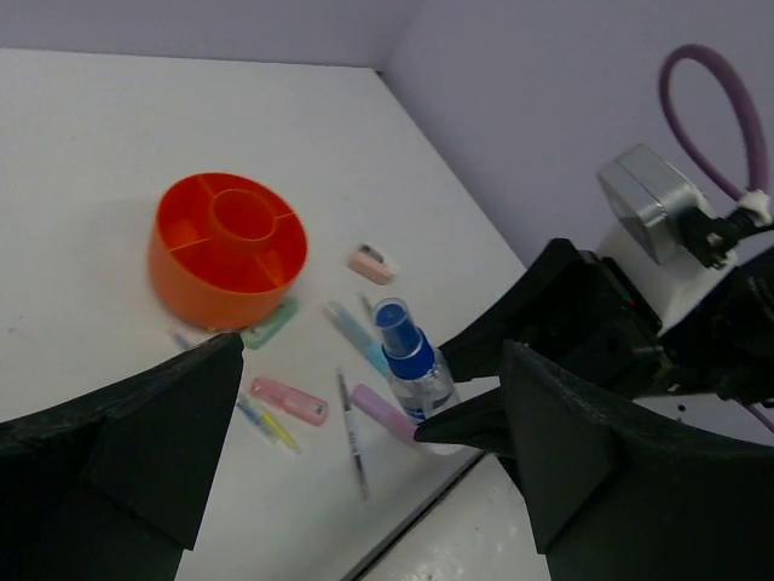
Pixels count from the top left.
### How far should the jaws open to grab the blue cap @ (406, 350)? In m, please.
0.019 m.

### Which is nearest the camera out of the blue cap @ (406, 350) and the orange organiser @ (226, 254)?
The blue cap.

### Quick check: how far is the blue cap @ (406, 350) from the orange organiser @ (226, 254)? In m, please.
0.284 m.

